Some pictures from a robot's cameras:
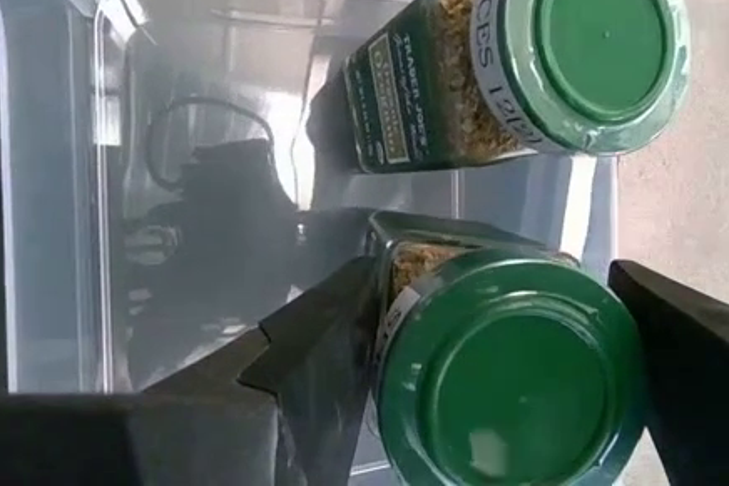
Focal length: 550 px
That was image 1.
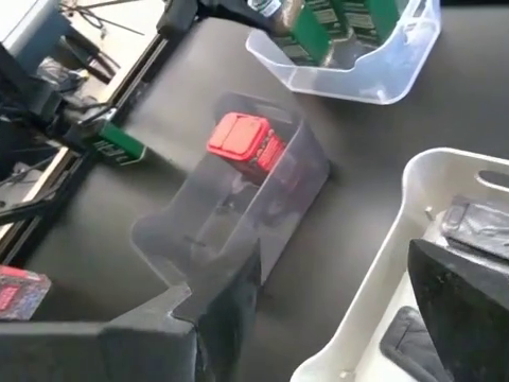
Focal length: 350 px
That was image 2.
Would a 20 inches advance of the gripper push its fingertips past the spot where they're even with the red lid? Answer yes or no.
yes
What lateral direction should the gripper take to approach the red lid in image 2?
left
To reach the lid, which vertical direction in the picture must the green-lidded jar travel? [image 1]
down
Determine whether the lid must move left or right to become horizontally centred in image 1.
left
